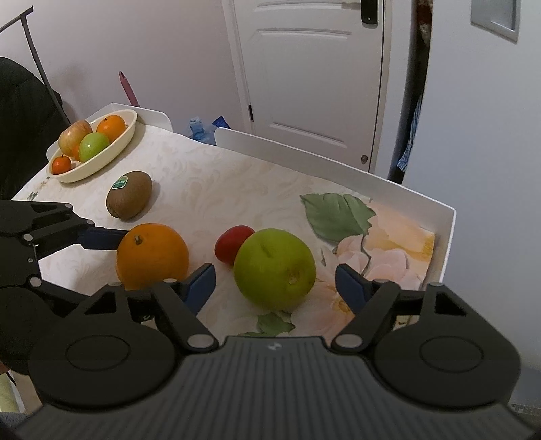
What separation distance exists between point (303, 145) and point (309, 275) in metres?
1.331

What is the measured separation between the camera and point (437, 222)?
17.6 centimetres

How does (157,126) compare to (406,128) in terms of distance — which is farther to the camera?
(157,126)

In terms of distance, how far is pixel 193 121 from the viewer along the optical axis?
0.987 m

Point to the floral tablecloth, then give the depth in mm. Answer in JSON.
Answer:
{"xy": [210, 190], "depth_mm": 263}

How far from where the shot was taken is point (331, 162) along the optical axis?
0.714 feet

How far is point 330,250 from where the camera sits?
198mm

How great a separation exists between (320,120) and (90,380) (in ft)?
4.290

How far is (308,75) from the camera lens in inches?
42.22

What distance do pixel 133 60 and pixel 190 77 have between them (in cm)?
33.1

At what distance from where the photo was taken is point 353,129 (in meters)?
1.136

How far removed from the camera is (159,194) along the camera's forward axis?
0.880ft

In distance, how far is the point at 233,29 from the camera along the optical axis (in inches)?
42.83

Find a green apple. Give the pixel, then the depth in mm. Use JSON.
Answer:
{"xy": [275, 269], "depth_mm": 143}

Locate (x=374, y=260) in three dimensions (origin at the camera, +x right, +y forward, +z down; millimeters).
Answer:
(78, 183, 41)

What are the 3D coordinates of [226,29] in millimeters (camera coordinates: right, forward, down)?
(-254, 1095, -965)

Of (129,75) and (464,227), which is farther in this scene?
(129,75)

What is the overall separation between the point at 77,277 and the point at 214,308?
16.2cm

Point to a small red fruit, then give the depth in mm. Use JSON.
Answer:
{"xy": [232, 245], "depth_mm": 185}

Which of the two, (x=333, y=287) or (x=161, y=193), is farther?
(x=161, y=193)
